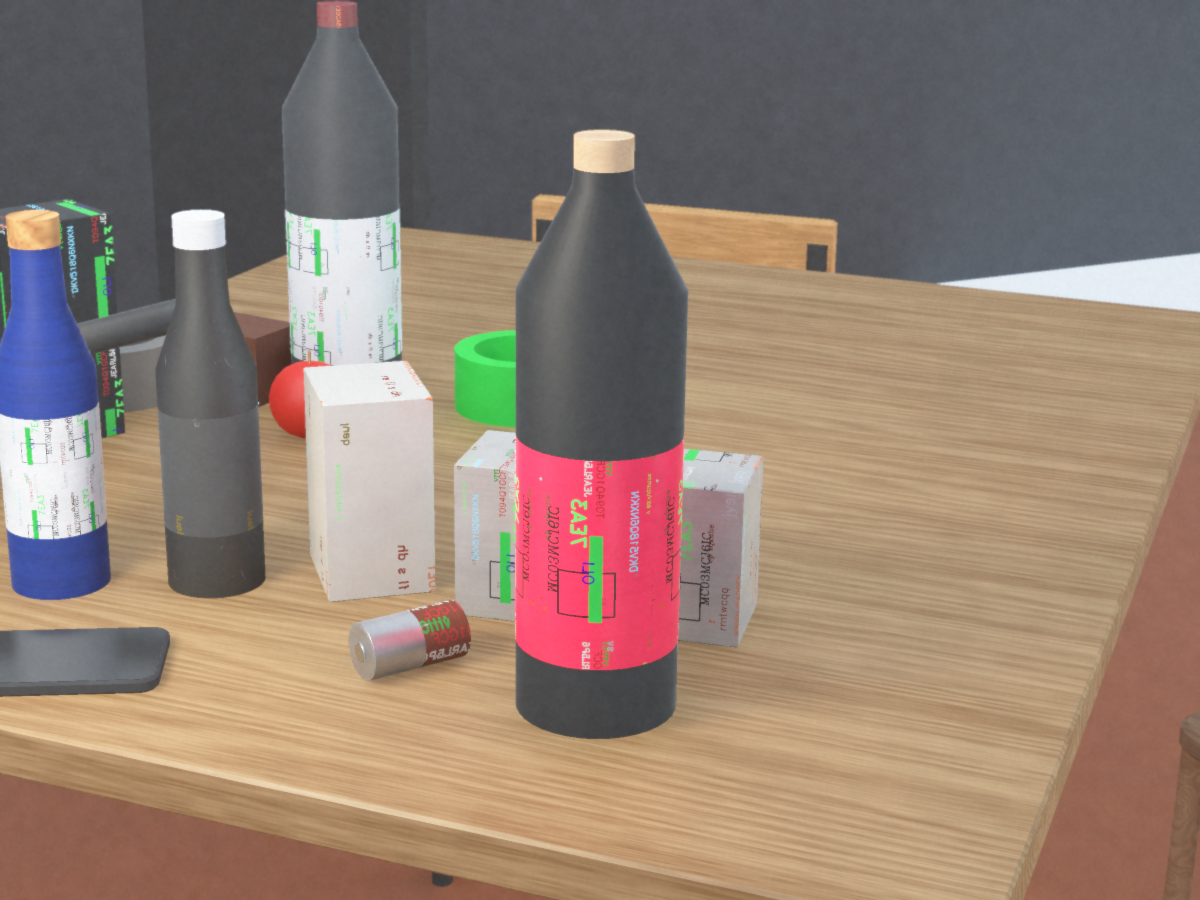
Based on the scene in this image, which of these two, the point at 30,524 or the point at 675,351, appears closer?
the point at 675,351

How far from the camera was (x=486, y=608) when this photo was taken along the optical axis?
119.1 centimetres

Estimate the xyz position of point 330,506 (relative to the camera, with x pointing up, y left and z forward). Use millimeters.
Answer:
(-34, 161, 1193)

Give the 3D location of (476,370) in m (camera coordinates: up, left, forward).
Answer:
(0.061, 0.095, 1.534)

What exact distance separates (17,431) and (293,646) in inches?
8.25

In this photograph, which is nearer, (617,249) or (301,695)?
(617,249)

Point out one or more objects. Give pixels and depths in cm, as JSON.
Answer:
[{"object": "battery", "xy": [409, 640], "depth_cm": 110.6}]

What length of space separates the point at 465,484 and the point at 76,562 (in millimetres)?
247

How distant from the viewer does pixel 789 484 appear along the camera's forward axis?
1424 mm

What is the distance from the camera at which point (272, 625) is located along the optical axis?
1180mm

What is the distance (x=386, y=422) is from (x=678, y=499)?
23.0 cm

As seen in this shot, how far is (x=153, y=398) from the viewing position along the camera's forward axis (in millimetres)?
1568

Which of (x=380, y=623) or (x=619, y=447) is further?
(x=380, y=623)

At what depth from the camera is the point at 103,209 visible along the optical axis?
464.2 cm

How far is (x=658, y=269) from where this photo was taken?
989 mm

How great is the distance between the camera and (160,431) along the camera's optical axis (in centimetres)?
119.9

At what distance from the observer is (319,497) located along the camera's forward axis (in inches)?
47.98

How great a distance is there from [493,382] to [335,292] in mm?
139
